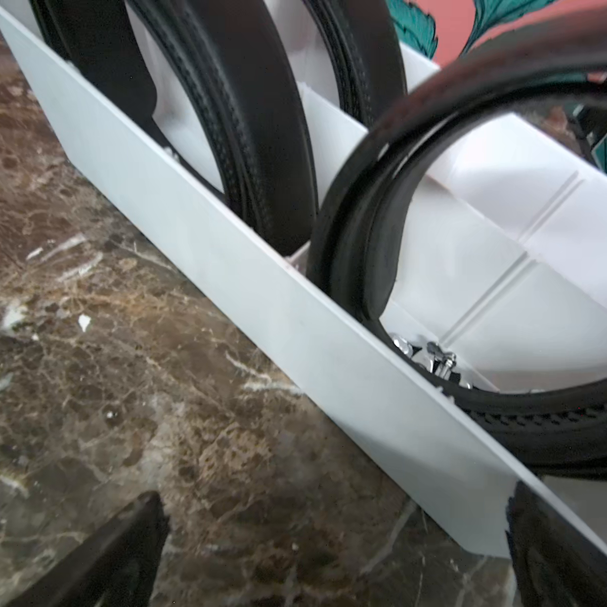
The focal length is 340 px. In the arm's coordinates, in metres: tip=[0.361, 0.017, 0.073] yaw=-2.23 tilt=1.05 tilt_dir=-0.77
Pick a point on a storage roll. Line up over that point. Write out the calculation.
Storage roll: pixel (276, 152)
Spot straight below the gripper: (308, 520)
Error right in the image ≈ -0.030 m
Error up in the image ≈ 0.109 m
Image right, in the arm's axes = (cos(yaw), sin(yaw)) = (cos(-2.23), sin(-2.23)) = (-0.612, -0.790)
Image up, in the arm's axes = (-sin(yaw), cos(yaw)) = (0.790, -0.612)
Move = error right × image right + error up × image up = -0.030 × (-0.612, -0.790) + 0.109 × (0.790, -0.612) = (0.104, -0.043) m
Target = tip + move = (0.361, 0.017) + (0.104, -0.043) = (0.465, -0.026) m
Length of the move = √(0.104² + (-0.043)²) = 0.113 m
Lined up already (within 0.02 m)? 0.113 ≥ 0.02, so no
